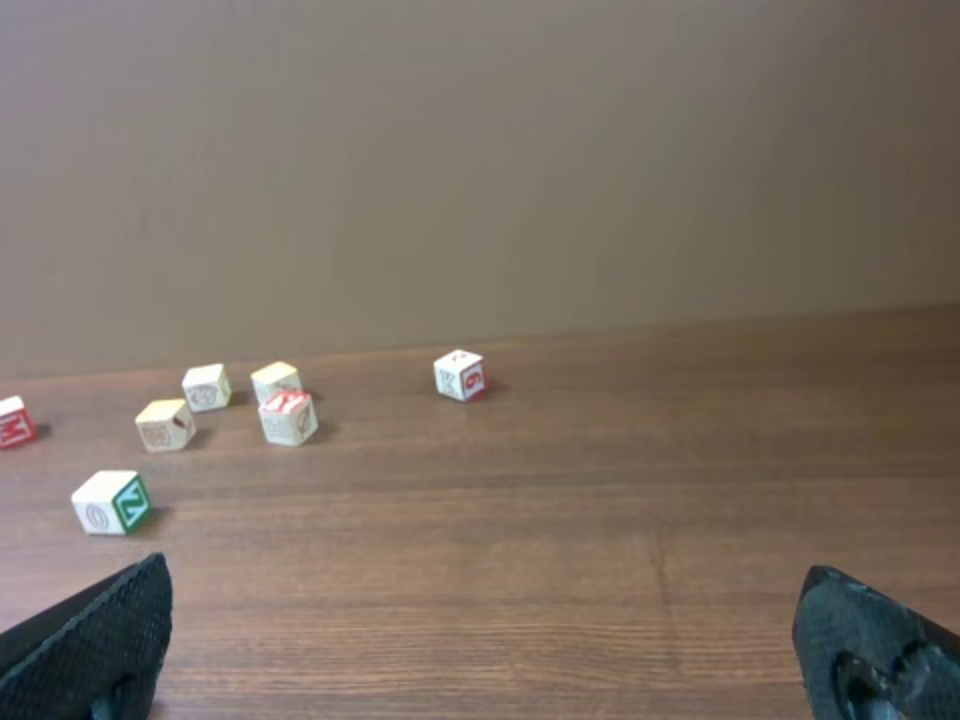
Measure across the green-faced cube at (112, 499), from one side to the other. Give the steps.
Physical size ≈ 4.0 cm
Opposite edges: (112, 471), (112, 533)
Size in the image = 533 - 471 = 62 px
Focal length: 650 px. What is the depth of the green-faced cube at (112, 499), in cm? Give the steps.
Distance = focal length · physical size / size in the image = 650 · 4.0 / 62 = 41.9 cm
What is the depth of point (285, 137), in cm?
56.9
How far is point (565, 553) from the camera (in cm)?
36.2
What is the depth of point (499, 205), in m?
0.59
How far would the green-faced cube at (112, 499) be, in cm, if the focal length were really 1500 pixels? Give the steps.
Distance = focal length · physical size / size in the image = 1500 · 4.0 / 62 = 96.8 cm
